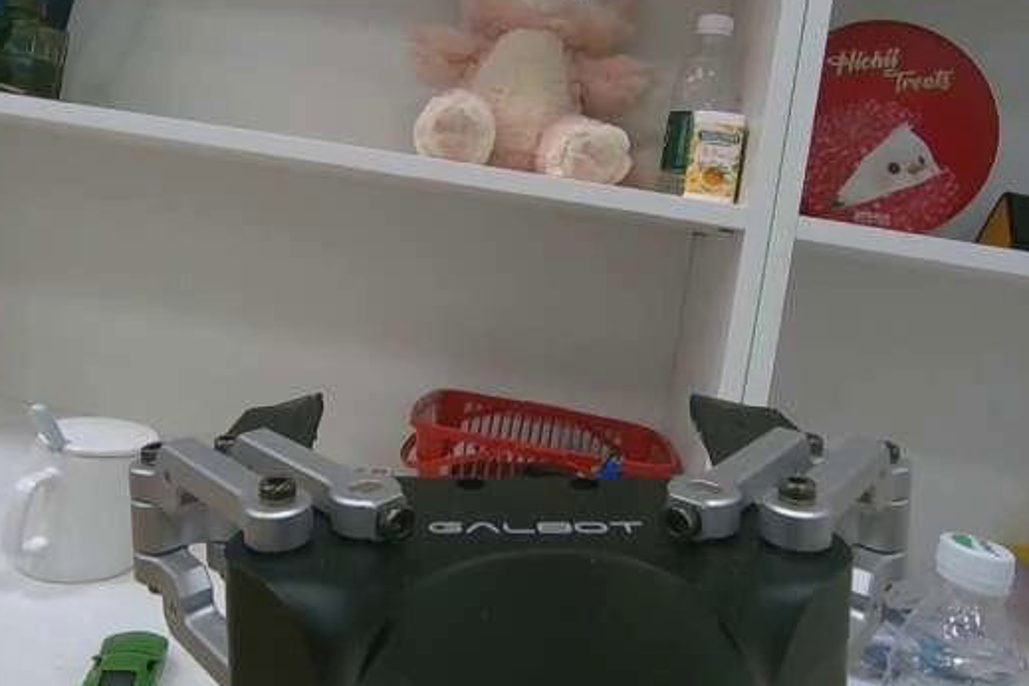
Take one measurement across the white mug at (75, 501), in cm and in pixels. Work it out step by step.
True span ≈ 11.5 cm
Edges: (59, 581), (93, 418)
Apparent span = √((93 − 59)² + (581 − 418)²) = 167 px
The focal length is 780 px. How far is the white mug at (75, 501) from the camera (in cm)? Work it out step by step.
Depth = focal length × true span ÷ apparent span = 780 × 11.5 ÷ 167 = 53.7 cm
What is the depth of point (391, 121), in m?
0.883
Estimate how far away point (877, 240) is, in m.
0.593
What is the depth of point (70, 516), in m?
0.538
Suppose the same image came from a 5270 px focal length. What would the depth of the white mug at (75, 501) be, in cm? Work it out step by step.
Depth = focal length × true span ÷ apparent span = 5270 × 11.5 ÷ 167 = 362.9 cm
